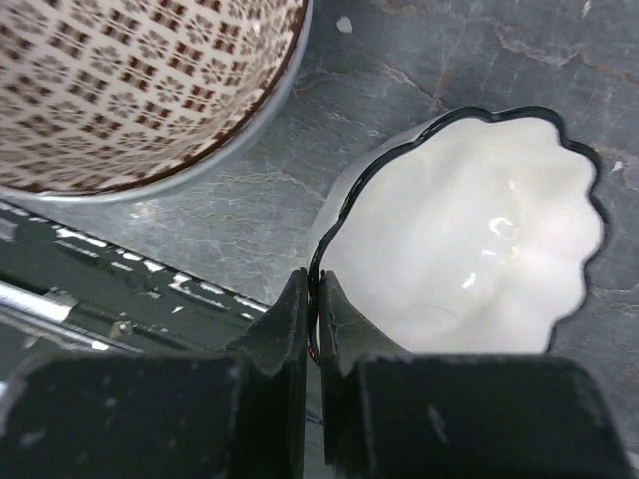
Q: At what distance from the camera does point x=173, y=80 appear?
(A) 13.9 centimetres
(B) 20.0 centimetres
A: A
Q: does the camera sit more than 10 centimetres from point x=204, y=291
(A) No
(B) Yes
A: B
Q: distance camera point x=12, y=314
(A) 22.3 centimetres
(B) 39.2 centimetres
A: A
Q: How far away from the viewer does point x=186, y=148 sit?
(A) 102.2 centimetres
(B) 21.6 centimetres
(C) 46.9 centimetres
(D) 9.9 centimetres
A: D
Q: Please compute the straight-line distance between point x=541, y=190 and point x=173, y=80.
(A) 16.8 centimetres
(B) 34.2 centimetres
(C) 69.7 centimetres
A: A
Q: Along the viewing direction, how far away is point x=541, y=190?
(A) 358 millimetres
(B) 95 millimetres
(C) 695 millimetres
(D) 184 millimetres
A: D
